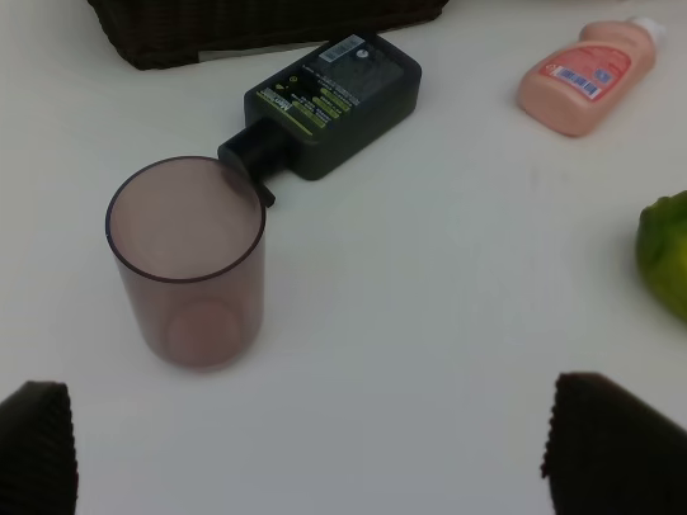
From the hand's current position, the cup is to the left.
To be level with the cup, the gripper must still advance 249 millimeters.
